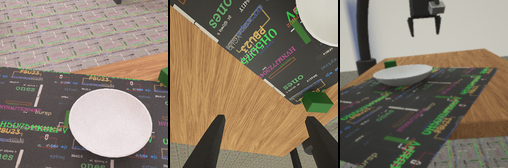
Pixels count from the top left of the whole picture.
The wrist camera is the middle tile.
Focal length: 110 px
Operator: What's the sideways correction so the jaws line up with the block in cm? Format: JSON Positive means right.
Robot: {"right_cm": 10.6}
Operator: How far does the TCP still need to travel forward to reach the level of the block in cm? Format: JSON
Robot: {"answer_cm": 8.3}
